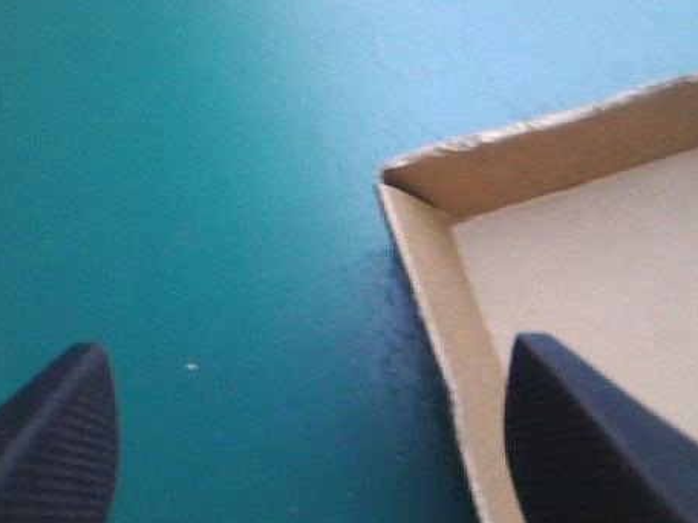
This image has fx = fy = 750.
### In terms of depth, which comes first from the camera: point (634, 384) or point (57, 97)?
In the depth comparison of point (634, 384) and point (57, 97), the closer one is point (634, 384).

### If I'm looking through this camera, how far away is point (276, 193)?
From the lens, point (276, 193) is about 39.3 cm away.

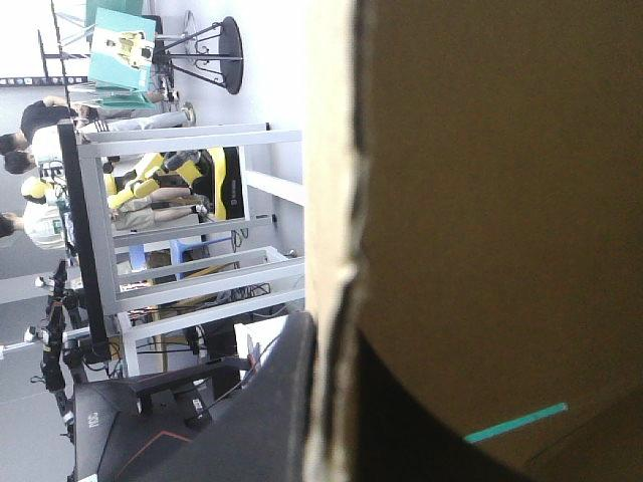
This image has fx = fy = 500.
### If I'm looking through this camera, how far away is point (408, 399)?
From the lens, point (408, 399) is about 7.9 cm away.

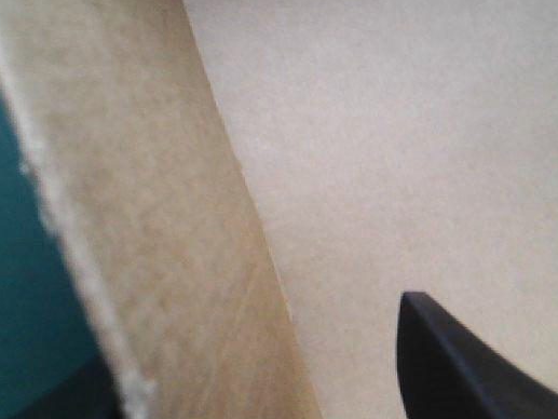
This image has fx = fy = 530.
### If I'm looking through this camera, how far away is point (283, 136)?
From the lens, point (283, 136) is about 18.0 cm away.

